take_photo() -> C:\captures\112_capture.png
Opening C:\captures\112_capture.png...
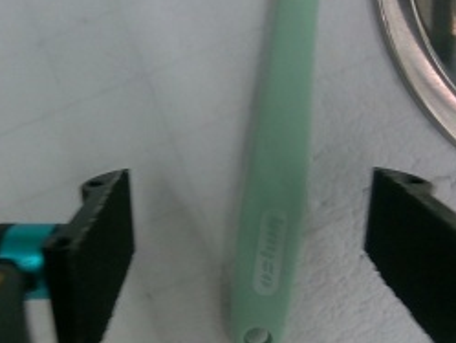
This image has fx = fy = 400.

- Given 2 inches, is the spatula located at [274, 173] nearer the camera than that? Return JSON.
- {"value": false}
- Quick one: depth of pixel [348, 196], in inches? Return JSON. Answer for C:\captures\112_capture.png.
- {"value_in": 4.7}
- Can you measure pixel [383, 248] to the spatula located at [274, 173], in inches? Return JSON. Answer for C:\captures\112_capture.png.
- {"value_in": 1.5}
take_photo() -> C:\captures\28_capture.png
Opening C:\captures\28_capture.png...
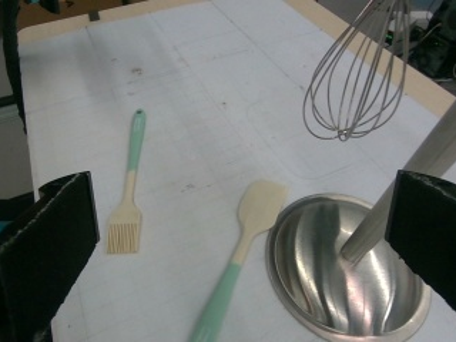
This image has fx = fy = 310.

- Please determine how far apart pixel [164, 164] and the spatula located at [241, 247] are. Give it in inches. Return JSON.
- {"value_in": 5.3}
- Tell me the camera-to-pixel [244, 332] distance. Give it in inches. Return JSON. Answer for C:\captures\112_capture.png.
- {"value_in": 4.6}
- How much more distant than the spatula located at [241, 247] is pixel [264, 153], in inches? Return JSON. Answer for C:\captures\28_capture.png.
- {"value_in": 3.0}
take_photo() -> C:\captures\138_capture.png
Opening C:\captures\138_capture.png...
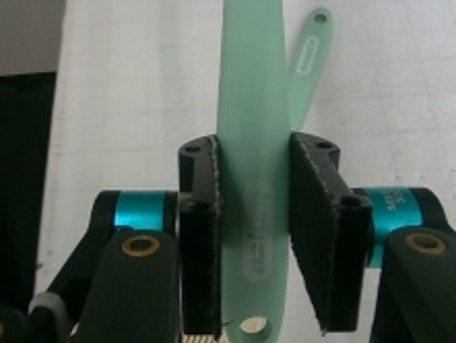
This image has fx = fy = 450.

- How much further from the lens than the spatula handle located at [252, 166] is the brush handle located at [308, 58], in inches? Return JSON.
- {"value_in": 5.5}
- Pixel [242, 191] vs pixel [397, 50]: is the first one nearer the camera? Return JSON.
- {"value": true}
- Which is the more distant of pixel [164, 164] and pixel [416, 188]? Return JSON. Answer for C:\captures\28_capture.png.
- {"value": "pixel [164, 164]"}
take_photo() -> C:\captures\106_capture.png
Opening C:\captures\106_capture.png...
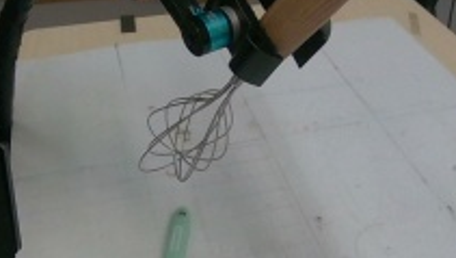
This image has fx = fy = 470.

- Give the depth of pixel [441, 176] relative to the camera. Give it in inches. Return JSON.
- {"value_in": 17.9}
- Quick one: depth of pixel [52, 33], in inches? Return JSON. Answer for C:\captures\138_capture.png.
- {"value_in": 40.7}
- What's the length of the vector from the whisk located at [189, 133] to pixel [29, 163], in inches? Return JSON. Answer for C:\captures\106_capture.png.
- {"value_in": 6.2}
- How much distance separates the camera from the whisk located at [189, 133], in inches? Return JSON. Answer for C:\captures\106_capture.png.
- {"value_in": 18.6}
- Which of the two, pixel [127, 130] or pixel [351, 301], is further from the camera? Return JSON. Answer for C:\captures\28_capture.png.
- {"value": "pixel [127, 130]"}
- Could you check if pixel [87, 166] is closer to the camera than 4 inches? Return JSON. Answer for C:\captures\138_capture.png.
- {"value": false}
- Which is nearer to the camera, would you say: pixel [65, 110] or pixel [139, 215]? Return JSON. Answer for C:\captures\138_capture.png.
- {"value": "pixel [139, 215]"}
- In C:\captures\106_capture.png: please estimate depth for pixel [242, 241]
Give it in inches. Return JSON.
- {"value_in": 15.1}
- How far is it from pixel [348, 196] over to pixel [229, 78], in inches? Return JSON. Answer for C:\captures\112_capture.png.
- {"value_in": 1.9}
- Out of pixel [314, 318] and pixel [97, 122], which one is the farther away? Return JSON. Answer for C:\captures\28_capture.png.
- {"value": "pixel [97, 122]"}
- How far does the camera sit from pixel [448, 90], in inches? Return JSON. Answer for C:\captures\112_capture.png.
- {"value_in": 4.5}
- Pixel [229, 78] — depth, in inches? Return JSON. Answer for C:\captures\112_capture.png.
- {"value_in": 4.5}
